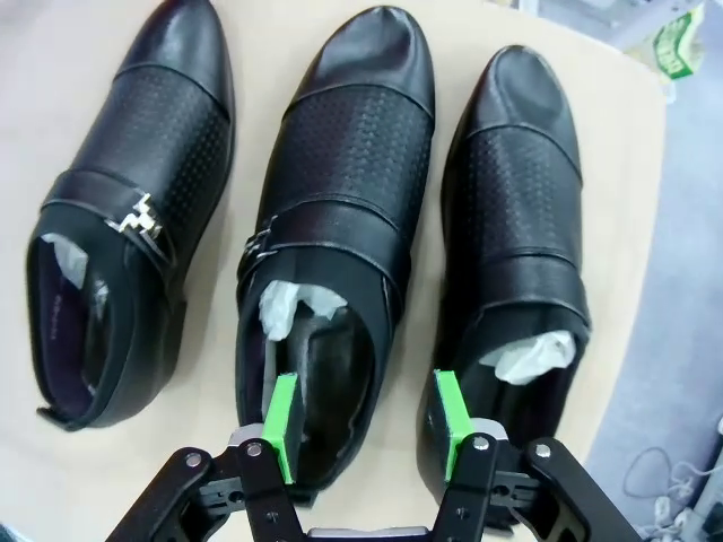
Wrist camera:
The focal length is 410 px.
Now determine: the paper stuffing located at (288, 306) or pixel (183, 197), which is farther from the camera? It would be pixel (183, 197).
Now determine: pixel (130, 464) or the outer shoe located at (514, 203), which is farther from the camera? It would be pixel (130, 464).
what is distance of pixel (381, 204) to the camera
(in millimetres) Depth: 172 millimetres.
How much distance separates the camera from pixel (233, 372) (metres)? I'd estimate 0.261 metres.
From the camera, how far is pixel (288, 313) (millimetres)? About 174 millimetres.
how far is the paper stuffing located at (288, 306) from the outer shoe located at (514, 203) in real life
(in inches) My estimate is 4.5 inches.
